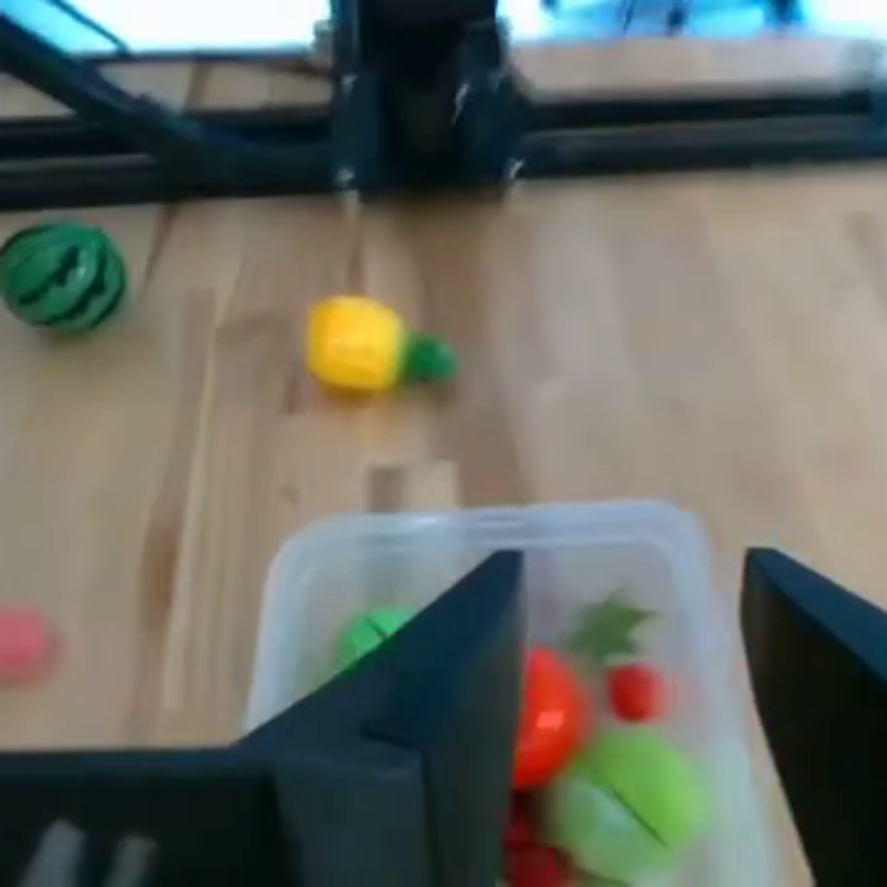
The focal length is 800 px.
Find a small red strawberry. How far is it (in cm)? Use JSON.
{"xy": [639, 688], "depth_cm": 33.7}
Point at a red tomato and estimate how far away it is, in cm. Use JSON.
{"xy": [550, 730], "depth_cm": 29.4}
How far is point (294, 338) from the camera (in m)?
0.452
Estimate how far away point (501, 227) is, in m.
0.514
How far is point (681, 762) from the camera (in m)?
0.308
